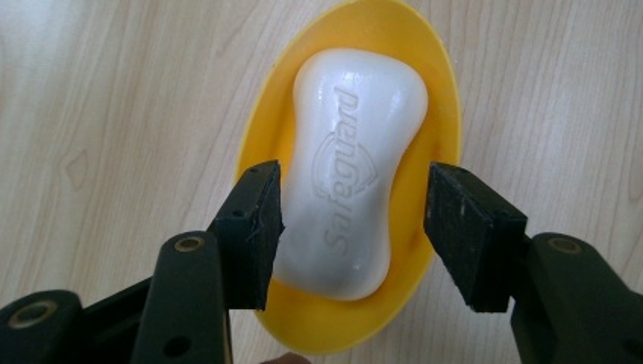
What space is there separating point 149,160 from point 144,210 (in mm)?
26

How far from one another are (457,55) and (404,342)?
0.484 feet

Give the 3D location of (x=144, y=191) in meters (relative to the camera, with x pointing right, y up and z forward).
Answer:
(-0.091, -0.005, 0.169)

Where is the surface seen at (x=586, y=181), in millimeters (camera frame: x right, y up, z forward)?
(133, 1, 165)

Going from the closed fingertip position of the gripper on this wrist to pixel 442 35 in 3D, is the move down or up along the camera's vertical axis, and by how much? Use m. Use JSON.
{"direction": "up", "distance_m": 0.077}

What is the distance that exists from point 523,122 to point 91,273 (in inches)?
9.24

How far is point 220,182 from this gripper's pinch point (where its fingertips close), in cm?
8.4

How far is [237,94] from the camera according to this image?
0.169m

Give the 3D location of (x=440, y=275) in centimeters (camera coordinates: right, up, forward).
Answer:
(6.0, -4.7, 16.5)

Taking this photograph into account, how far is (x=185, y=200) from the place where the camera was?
6.64 inches

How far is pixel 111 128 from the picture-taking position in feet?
0.558

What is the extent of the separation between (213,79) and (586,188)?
0.198 metres

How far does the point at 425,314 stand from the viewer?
165mm

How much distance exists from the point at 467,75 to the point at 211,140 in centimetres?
13.5

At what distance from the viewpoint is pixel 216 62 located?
170 mm

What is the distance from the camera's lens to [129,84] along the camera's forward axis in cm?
17.0

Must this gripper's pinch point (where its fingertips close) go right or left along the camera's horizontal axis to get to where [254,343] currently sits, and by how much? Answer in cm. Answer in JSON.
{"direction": "left", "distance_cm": 4.4}

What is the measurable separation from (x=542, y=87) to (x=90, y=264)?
0.249 metres

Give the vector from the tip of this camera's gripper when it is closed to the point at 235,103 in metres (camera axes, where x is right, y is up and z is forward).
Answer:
(-0.054, 0.042, 0.058)

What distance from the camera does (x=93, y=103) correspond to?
17.0 cm

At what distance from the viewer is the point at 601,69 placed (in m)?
0.165

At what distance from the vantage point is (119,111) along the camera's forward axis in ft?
0.558
